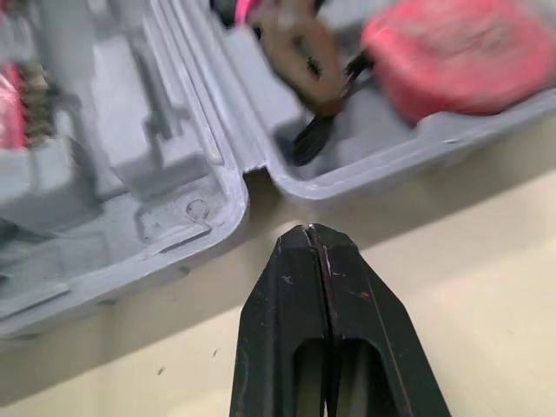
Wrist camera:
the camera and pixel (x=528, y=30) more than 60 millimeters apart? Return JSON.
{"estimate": true}
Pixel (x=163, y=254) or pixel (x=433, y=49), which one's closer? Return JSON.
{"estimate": "pixel (x=163, y=254)"}
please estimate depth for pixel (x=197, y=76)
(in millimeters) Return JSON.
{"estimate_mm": 132}
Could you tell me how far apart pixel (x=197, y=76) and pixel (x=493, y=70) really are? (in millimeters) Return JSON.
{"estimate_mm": 105}
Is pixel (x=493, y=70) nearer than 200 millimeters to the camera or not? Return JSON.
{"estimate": true}
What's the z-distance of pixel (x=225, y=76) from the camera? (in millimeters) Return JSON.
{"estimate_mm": 131}
